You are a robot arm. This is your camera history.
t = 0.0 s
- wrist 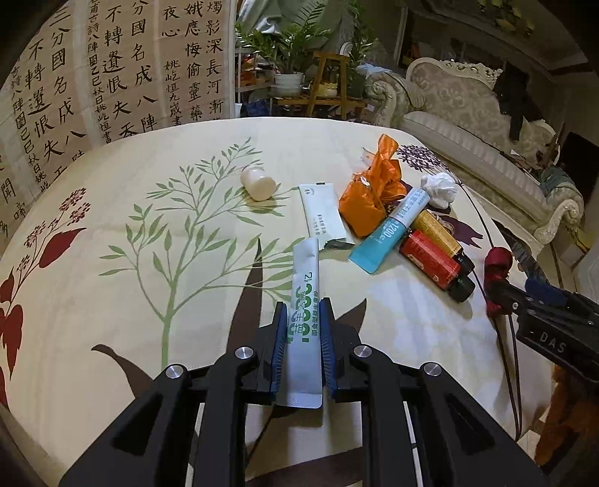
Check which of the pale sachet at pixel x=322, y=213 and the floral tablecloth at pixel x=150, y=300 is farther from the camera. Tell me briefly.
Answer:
The pale sachet, by depth.
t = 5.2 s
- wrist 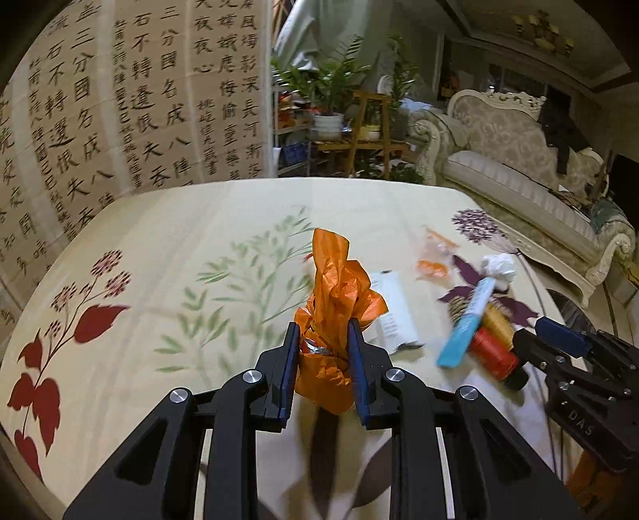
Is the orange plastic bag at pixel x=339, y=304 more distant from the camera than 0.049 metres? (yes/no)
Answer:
yes
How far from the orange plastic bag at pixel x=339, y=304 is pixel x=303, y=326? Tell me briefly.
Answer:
It's about 0.023 metres.
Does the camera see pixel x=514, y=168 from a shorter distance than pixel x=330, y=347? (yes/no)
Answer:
no
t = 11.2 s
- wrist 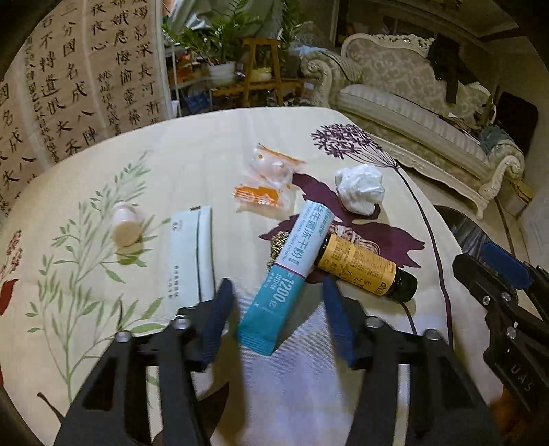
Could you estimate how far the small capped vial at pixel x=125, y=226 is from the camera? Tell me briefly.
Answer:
Roughly 0.133 metres.
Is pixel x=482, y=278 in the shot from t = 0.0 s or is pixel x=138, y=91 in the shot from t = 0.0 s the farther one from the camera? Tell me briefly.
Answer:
Pixel x=138, y=91 in the shot from t = 0.0 s sits farther back.
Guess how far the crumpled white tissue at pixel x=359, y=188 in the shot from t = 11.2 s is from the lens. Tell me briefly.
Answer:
Close to 0.147 metres.
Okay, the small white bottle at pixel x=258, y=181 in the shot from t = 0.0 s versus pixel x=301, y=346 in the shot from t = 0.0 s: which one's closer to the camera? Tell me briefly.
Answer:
Pixel x=301, y=346 in the shot from t = 0.0 s is closest.
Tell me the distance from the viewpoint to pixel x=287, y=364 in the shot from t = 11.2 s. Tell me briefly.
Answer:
It's 0.100 metres away.
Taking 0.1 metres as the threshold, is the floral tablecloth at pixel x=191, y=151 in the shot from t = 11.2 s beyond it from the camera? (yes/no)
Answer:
yes
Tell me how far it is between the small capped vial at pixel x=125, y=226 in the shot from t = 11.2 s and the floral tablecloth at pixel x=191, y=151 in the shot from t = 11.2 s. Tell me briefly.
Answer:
Around 0.134 metres.
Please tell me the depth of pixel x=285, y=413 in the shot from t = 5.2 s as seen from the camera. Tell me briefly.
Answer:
Around 0.066 metres.
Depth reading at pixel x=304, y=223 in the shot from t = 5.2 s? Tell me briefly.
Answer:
The camera is 0.307 metres from pixel x=304, y=223 in the shot from t = 5.2 s.
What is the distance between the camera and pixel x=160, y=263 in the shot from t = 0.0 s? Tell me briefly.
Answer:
Looks like 0.153 metres.
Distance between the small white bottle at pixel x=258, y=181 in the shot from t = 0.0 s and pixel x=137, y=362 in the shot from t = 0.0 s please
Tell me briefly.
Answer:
0.174 metres or so.
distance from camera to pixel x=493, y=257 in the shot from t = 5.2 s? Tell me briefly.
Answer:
Approximately 0.221 metres.
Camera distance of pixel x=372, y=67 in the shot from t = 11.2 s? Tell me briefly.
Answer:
Approximately 1.345 metres.
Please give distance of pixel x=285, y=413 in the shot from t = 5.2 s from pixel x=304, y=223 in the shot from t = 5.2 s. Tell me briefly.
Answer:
The distance is about 0.262 metres.
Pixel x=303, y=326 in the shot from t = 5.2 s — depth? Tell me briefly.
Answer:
It's 0.120 metres away.
